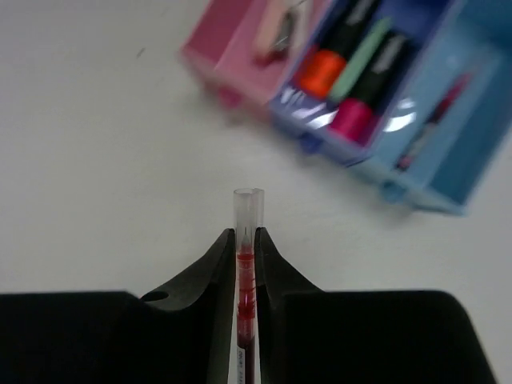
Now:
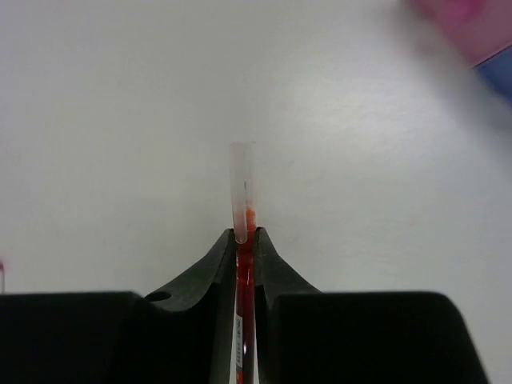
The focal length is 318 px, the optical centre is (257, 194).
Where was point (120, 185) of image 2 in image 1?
[29, 287]
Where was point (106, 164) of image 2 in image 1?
[12, 272]
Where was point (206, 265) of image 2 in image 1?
on the gripper
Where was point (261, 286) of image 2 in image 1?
on the gripper
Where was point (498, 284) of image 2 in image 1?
[360, 285]
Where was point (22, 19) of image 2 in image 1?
out of view
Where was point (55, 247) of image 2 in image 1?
out of view
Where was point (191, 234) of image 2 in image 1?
hidden
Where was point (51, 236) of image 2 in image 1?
out of view
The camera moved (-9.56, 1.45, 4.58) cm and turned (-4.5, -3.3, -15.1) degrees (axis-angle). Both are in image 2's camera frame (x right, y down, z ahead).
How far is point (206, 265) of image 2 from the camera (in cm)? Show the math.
In image 1: it moves with the camera, so can't triangulate
Estimated depth ≈ 9.8 cm
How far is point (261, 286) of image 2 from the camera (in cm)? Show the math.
In image 1: it moves with the camera, so can't triangulate
Estimated depth ≈ 8.1 cm
